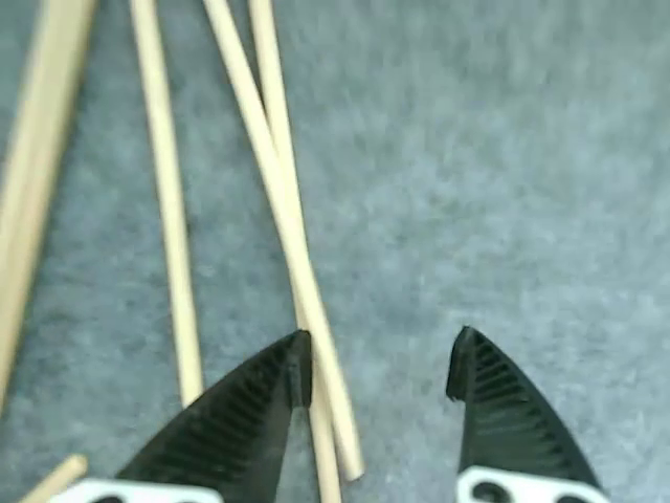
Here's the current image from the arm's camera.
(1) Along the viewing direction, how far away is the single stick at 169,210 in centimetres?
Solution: 13.0
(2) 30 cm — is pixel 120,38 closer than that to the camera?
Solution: Yes
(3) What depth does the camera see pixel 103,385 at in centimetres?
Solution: 13.4
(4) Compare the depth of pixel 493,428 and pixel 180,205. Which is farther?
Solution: pixel 180,205
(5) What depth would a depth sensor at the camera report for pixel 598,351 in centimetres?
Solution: 14.2
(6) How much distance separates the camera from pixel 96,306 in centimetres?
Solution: 13.3
